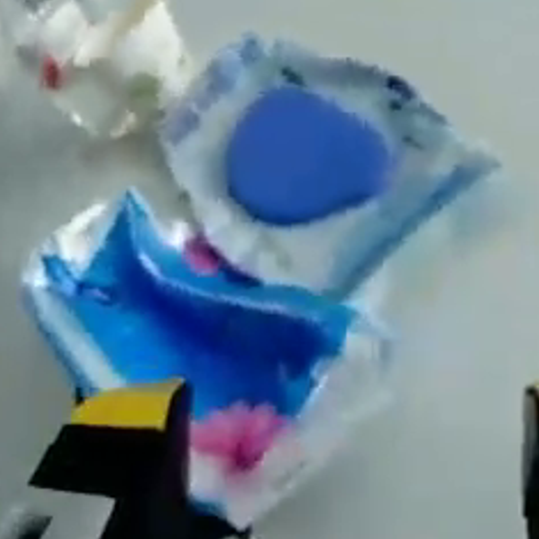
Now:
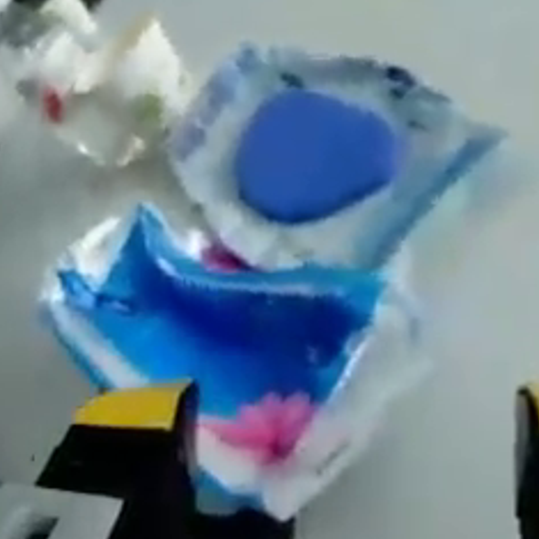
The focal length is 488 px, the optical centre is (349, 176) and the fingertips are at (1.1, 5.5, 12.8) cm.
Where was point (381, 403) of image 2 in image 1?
[345, 426]
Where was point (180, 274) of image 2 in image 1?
[161, 274]
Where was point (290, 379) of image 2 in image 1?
[260, 389]
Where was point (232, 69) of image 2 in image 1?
[234, 59]
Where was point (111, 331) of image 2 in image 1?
[91, 324]
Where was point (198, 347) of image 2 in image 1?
[177, 348]
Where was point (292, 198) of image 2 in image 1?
[279, 199]
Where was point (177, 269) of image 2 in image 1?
[159, 268]
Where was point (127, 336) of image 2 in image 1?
[107, 330]
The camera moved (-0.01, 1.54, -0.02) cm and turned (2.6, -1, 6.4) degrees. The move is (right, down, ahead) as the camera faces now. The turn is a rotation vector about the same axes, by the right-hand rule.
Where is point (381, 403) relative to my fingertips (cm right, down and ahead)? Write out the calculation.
Same point in image 1: (345, 426)
Lens distortion: too large to triangulate
Depth by eye: about 13.0 cm
Right of the camera: about 0.9 cm
Down from the camera: about 6.6 cm
Offset = (right, down, depth) - fingertips = (0.9, 6.6, 13.0) - (1.1, 5.5, 12.8) = (-0.2, 1.1, 0.2) cm
Would closing now pinch that exact spot? maybe
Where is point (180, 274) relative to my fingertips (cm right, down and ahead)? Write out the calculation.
Same point in image 1: (161, 274)
Lens distortion: large, but it mostly cancels out here
Corrected for the turn = (161, 274) rotated by (-2.6, 1, -6.4) degrees = (182, 317)
Shift in y = 317 - 274 = 43 px
Pixels from centre = 317 - 176 = 141 px
Depth = (focal length * move down - pixels from centre * move ahead) / shift = (488 * 1.54 - 141 * (-0.02)) / 43 = (751.52 - (-2.82)) / 43 = 754.34 / 43 = 17.5 cm
Right of the camera: about -6.5 cm
Down from the camera: about 3.7 cm
Offset = (right, down, depth) - fingertips = (-6.5, 3.7, 17.5) - (1.1, 5.5, 12.8) = (-7.6, -1.8, 4.7) cm
Would closing now pinch that exact spot? no
